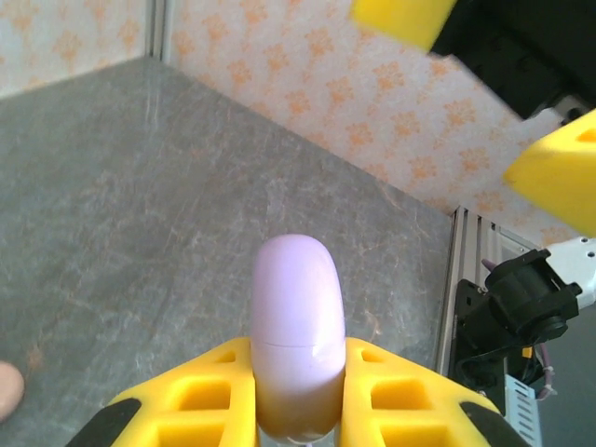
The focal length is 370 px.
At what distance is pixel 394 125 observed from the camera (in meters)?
0.69

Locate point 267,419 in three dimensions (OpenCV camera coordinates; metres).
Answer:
(-0.005, 0.038, 0.070)

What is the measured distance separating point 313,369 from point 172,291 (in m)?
0.37

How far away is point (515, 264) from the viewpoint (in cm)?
41.0

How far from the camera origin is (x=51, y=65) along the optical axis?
1.994 feet

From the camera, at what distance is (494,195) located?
0.69 m

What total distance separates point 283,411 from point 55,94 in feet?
2.23

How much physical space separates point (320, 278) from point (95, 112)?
2.047 feet

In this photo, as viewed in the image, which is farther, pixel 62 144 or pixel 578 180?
pixel 62 144

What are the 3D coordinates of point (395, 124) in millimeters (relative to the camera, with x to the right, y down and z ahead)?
(193, -190, 695)

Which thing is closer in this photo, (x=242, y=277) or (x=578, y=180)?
(x=578, y=180)

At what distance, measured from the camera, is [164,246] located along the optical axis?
443mm

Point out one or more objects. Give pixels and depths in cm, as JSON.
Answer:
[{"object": "case", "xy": [296, 321], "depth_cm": 6.9}]

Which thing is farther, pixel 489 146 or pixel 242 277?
pixel 489 146

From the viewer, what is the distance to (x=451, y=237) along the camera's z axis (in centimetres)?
65.3

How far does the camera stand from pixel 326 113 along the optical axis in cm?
73.6

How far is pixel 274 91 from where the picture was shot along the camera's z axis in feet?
2.48

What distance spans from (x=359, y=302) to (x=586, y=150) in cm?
41.0
